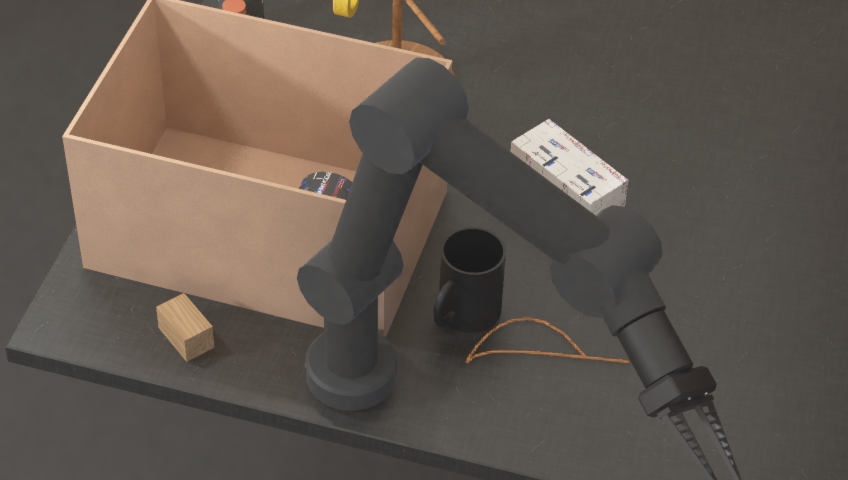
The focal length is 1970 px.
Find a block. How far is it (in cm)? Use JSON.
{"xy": [185, 327], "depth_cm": 226.1}
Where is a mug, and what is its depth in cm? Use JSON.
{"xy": [470, 280], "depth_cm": 224.6}
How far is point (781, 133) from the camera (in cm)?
255.4
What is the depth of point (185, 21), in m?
2.388
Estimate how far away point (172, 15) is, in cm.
238.7
